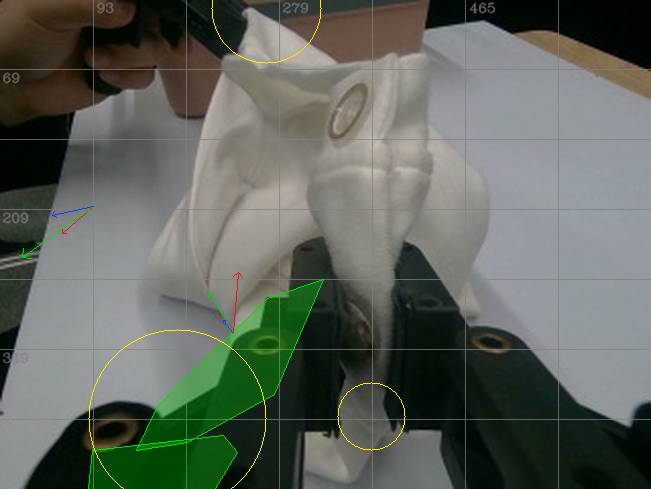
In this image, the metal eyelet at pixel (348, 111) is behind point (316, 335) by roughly 0.024 meters.
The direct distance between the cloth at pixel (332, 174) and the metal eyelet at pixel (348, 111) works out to 0.017 meters.
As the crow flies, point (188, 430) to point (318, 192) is 0.053 meters.
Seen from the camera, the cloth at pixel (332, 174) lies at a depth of 0.093 meters.
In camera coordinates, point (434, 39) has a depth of 0.531 meters.
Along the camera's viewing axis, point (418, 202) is 0.096 meters out.
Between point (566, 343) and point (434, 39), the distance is 0.435 meters.
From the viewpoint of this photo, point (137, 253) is 0.266 meters away.
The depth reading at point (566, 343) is 0.209 meters.
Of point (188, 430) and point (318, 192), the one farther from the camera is point (318, 192).
